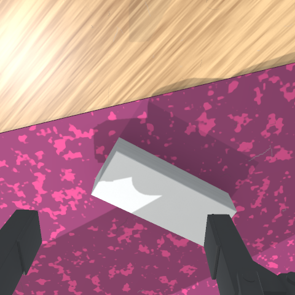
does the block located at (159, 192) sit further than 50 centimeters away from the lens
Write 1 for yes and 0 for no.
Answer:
0
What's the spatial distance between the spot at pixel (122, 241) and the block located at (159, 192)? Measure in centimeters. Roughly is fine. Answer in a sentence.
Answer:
The distance from the spot at pixel (122, 241) to the block located at (159, 192) is 7 centimeters.
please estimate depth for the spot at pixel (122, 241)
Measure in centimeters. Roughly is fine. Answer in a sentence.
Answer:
The z-distance from the camera to the spot at pixel (122, 241) is 23 centimeters.
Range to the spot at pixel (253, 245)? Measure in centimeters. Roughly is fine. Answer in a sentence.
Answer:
Seen from the camera, the spot at pixel (253, 245) lies at a depth of 24 centimeters.
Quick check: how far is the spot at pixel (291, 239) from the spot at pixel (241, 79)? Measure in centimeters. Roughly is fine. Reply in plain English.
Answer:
Straight-line distance, the spot at pixel (291, 239) to the spot at pixel (241, 79): 14 centimeters.
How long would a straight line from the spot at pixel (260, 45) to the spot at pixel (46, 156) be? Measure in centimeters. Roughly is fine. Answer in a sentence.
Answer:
distance from the spot at pixel (260, 45) to the spot at pixel (46, 156) is roughly 15 centimeters
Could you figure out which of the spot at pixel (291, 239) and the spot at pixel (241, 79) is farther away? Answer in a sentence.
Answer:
Of the spot at pixel (291, 239) and the spot at pixel (241, 79), the one with the larger depth is the spot at pixel (291, 239).
